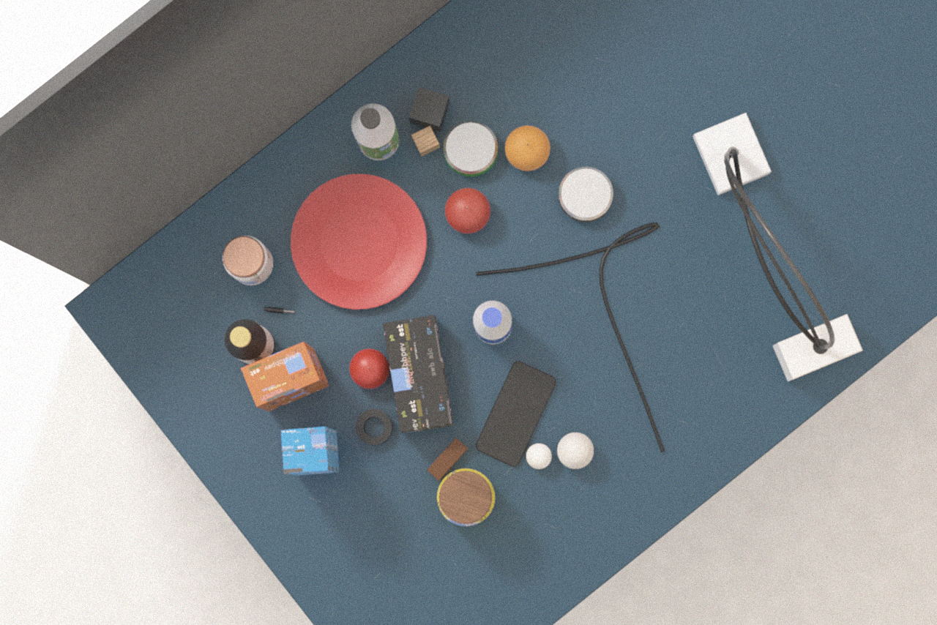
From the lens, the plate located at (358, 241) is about 11.3 feet away.
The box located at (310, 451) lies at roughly 10.6 feet from the camera.
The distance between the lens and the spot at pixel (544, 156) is 11.2 feet.
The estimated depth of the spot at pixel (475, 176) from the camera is 11.4 feet.
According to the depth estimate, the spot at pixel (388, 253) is 11.3 feet from the camera.
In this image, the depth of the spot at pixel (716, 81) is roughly 11.4 feet.
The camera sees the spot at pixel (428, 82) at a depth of 11.4 feet.
